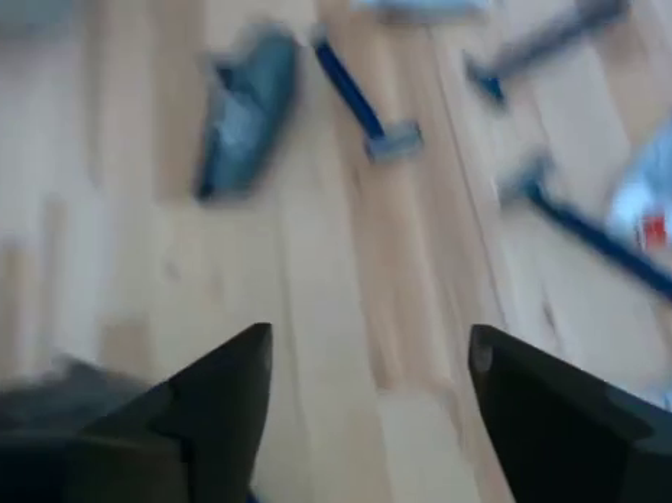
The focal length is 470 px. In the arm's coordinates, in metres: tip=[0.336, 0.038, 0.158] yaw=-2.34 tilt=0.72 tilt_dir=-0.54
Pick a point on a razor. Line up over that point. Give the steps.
Razor: at (363, 101)
Where the gripper would land: (402, 393)
Gap right in the image: about -0.017 m
Gap up in the image: about 0.191 m
Image right, in the arm's axes = (cos(yaw), sin(yaw)) = (cos(-2.34), sin(-2.34)) = (-0.696, -0.718)
Image up, in the arm's axes = (-sin(yaw), cos(yaw)) = (0.718, -0.696)
Move = gap right * image right + gap up * image up = -0.017 * (-0.696, -0.718) + 0.191 * (0.718, -0.696) = (0.149, -0.121) m
Target = tip + move = (0.336, 0.038) + (0.149, -0.121) = (0.485, -0.083) m
Distance to move = sqrt(0.149^2 + (-0.121)^2) = 0.192 m
Lined up before moving (within 0.02 m)? 0.192 >= 0.02, so no
